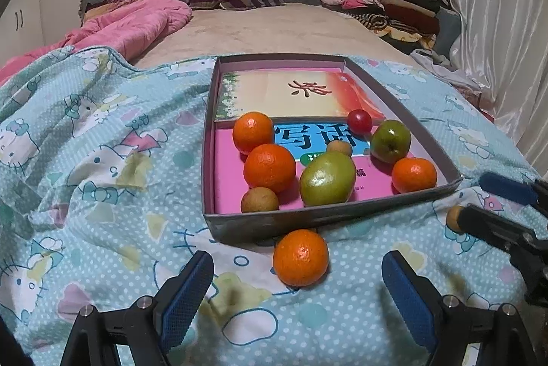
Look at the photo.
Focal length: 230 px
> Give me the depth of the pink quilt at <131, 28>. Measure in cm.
39.7 centimetres.
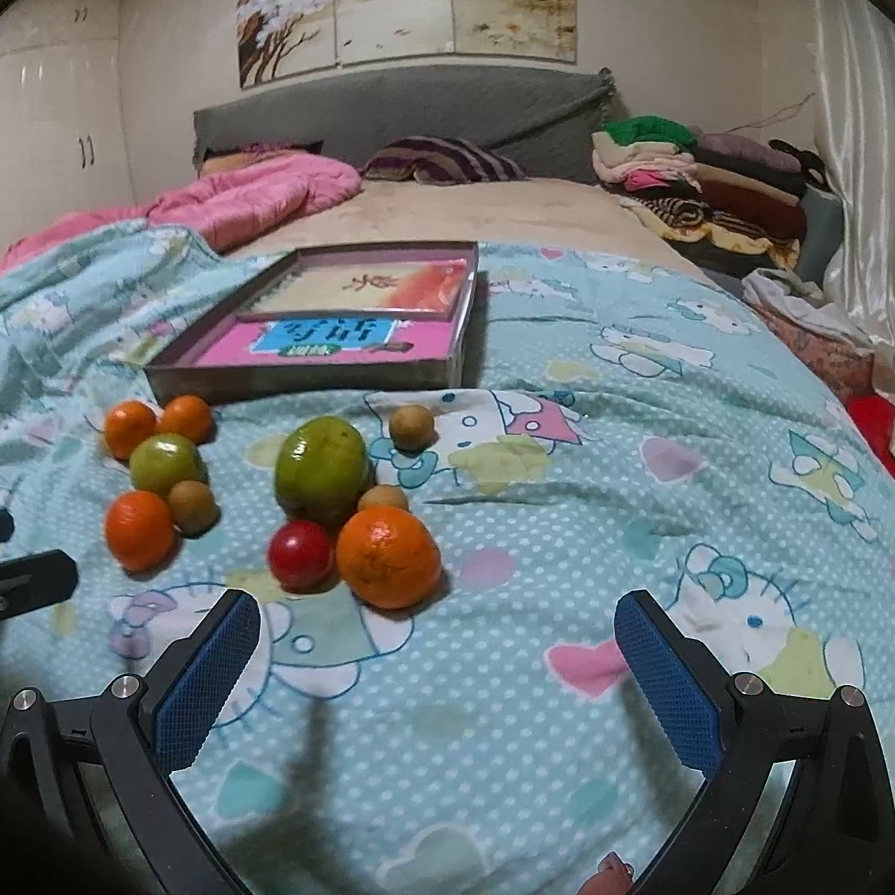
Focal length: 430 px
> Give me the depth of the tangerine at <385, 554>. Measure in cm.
14.9 centimetres.
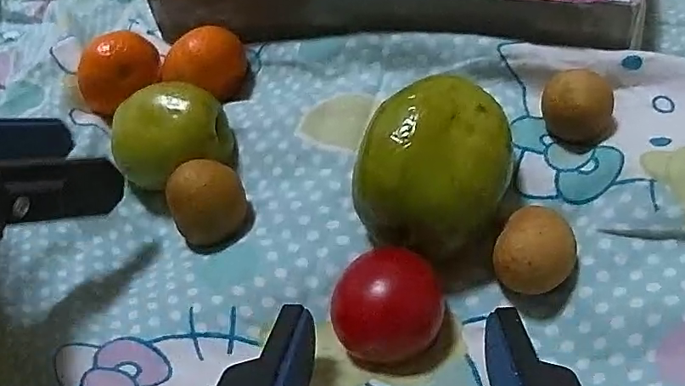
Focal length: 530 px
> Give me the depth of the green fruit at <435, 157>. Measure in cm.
13.2 centimetres.
